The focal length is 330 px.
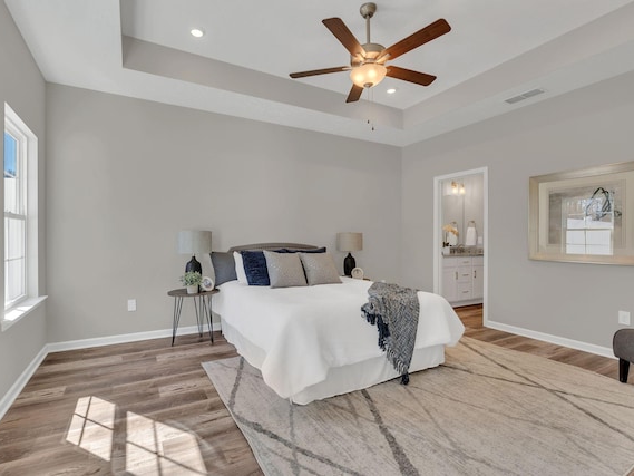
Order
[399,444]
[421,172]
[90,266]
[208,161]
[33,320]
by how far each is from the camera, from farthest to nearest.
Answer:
[421,172], [208,161], [90,266], [33,320], [399,444]

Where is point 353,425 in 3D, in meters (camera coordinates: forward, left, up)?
(2.13, -0.23, -1.18)

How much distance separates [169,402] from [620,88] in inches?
194

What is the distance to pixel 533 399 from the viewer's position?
2.51 meters

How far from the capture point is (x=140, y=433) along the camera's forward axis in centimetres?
202

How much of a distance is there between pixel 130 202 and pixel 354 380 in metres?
3.04

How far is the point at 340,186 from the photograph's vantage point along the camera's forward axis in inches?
204

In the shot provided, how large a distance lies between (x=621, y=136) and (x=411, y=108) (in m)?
2.32

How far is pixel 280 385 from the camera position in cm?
220

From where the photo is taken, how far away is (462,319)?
4.95 meters

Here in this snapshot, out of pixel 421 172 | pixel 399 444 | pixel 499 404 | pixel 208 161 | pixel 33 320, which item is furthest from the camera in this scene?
pixel 421 172

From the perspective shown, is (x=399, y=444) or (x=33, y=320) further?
(x=33, y=320)

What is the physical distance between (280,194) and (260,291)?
1.80 metres

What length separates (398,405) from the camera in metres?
2.39

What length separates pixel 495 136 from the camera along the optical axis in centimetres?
445

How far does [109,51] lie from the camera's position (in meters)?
2.86

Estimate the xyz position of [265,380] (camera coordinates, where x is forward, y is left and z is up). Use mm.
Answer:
(2279, 353, -974)

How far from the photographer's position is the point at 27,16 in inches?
94.7

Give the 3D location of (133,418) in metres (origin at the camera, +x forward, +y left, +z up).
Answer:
(2.18, 1.22, -1.19)

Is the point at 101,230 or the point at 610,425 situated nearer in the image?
the point at 610,425

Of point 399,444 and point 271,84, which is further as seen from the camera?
point 271,84

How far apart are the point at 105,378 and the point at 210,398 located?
3.40 feet

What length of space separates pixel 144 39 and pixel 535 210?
4.60 meters
